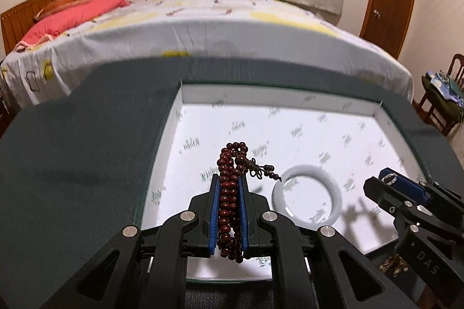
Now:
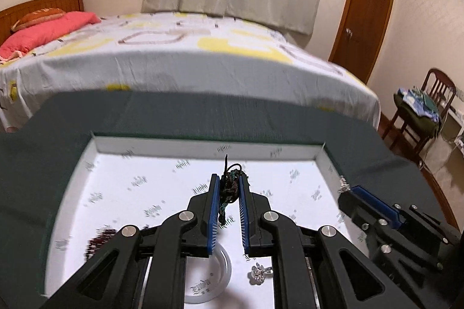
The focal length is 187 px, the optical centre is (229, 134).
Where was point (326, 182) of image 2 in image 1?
[385, 135]
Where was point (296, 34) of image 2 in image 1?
[326, 14]
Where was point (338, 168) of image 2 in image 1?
[396, 122]
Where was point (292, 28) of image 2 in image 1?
[321, 7]
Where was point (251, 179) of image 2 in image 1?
[333, 126]
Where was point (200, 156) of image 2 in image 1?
[289, 105]
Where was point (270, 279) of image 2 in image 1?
[366, 207]
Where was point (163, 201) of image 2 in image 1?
[267, 141]
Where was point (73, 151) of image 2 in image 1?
[150, 105]
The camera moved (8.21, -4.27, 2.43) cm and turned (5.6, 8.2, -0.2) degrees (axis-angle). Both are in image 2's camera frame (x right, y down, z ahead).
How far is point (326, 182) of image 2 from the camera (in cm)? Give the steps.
Match in image 1: (385, 135)
Lens distortion: too large to triangulate
Depth ~ 23.3 cm
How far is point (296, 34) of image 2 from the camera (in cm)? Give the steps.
Match in image 1: (326, 14)
Lens distortion: too large to triangulate
Depth ~ 163.4 cm
